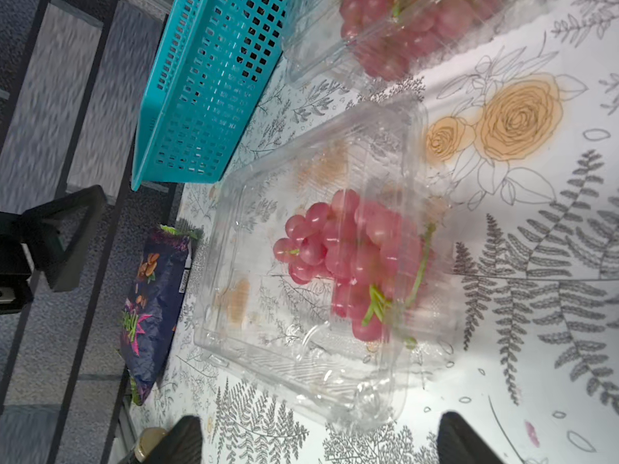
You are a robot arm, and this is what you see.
[request] Quick sanity check: is the basket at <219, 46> closer than 30 centimetres to the end effector tips?
[reply] No.
[request] What's the sideways correction so the jaws line up with the container at <274, 331>?
[reply] 3.6 centimetres left.
[request] Tell me the distance from the viewpoint to the container at <274, 331>.
[reply] About 29.8 centimetres.
